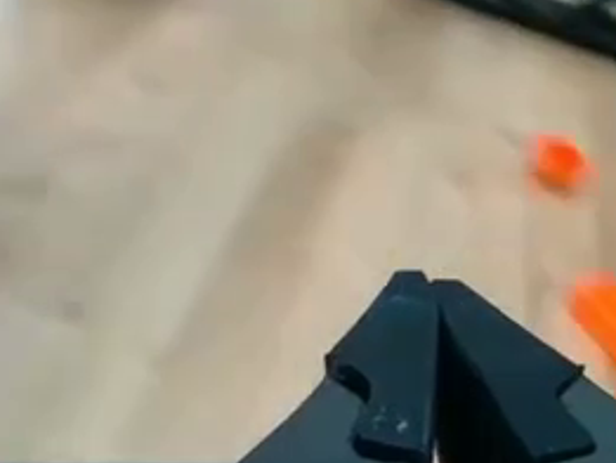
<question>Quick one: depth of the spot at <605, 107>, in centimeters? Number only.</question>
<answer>69.9</answer>
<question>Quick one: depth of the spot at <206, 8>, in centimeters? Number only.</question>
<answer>65.9</answer>
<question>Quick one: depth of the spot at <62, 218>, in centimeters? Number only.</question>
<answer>44.1</answer>
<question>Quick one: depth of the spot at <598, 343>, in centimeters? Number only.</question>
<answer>46.5</answer>
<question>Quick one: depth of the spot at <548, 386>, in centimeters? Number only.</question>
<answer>7.1</answer>
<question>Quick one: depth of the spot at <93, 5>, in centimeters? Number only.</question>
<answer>61.8</answer>
